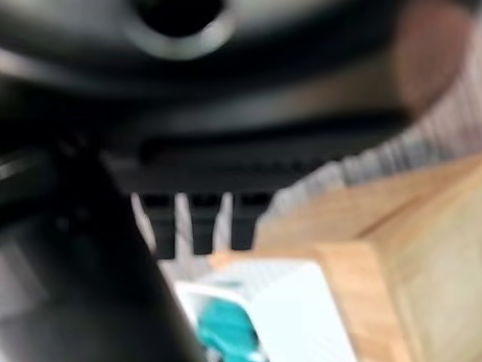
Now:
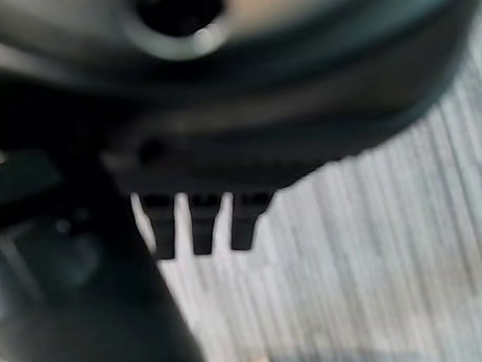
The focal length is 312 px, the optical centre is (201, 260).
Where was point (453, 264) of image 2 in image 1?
out of view
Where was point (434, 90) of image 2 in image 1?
on the gripper
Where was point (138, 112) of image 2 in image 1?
on the gripper
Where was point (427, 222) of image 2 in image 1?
out of view
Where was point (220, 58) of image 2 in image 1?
on the gripper
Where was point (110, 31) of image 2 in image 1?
on the gripper
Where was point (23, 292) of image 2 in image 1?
on the gripper
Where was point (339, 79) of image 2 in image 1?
on the gripper
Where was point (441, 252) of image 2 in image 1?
out of view
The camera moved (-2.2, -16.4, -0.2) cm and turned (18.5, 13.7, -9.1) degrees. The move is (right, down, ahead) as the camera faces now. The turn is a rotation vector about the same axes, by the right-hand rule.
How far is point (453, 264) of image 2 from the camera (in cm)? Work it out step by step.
Match in image 1: out of view, so can't triangulate
Depth by eye ≈ 58.5 cm
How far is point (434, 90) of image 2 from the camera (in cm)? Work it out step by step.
Match in image 1: it moves with the camera, so can't triangulate
Depth by eye ≈ 5.8 cm
